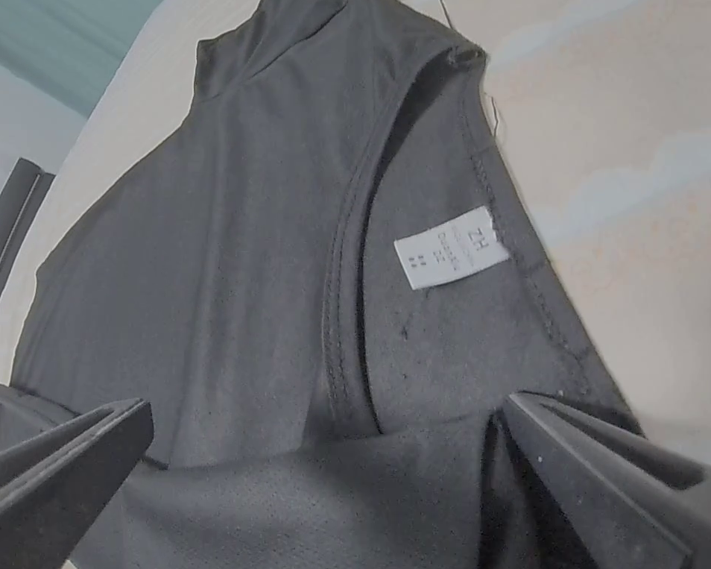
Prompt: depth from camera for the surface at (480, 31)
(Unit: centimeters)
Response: approx. 14.6 cm

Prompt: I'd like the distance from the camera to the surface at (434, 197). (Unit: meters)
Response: approx. 0.132 m

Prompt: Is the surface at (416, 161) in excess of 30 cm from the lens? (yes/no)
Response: no

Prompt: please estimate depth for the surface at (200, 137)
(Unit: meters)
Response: approx. 0.261 m

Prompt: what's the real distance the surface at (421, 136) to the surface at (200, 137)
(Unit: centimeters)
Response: approx. 19.3 cm

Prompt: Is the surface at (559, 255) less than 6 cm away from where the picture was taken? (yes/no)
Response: no

